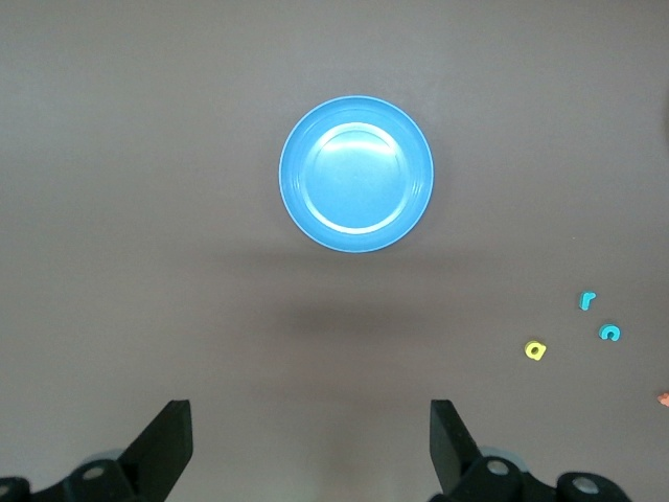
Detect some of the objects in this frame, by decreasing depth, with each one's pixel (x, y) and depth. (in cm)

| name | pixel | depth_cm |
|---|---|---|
| yellow plastic letter | [535, 349] | 57.6 |
| blue plastic letter | [610, 332] | 56.3 |
| blue plate | [356, 173] | 53.8 |

